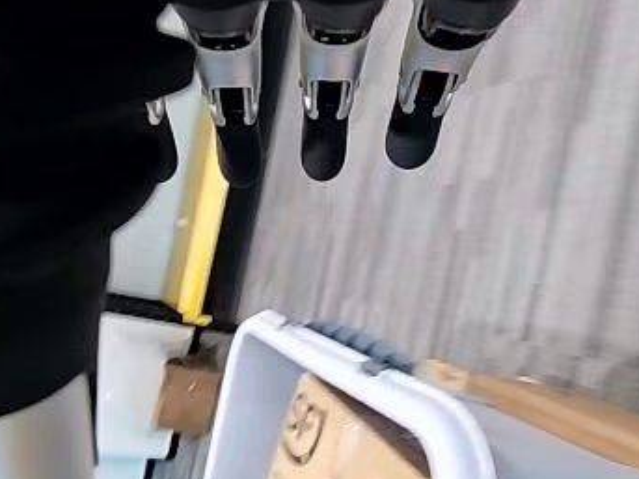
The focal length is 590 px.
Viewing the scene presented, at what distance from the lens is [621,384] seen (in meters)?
0.632

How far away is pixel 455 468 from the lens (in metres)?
0.272

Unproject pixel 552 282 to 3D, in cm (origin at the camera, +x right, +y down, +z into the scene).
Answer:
(28.0, 5.2, 73.2)

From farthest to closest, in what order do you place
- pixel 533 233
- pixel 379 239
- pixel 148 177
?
pixel 379 239, pixel 533 233, pixel 148 177

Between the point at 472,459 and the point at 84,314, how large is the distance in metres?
0.248

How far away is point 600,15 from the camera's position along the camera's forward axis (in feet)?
2.409

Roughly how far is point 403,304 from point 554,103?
1.227 feet

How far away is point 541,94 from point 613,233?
0.224 meters

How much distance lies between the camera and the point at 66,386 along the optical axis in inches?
2.64

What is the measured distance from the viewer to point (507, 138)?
83.2 cm

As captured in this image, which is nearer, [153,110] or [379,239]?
[153,110]

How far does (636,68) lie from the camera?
2.244 feet

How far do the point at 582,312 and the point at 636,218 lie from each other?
0.116 meters

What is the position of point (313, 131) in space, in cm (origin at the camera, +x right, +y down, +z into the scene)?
(-0.2, -3.2, 17.2)

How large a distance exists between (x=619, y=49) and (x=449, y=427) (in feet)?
1.930

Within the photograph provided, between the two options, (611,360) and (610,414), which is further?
(611,360)

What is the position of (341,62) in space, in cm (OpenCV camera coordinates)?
(0.5, -4.2, 14.1)

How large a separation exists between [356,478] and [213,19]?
1.184ft

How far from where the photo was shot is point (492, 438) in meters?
0.294

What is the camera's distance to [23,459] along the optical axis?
0.219ft

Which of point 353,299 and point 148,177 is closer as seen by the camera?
point 148,177

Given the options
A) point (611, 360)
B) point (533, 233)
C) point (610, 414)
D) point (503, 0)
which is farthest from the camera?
point (533, 233)

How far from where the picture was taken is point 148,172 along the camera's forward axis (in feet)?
0.207
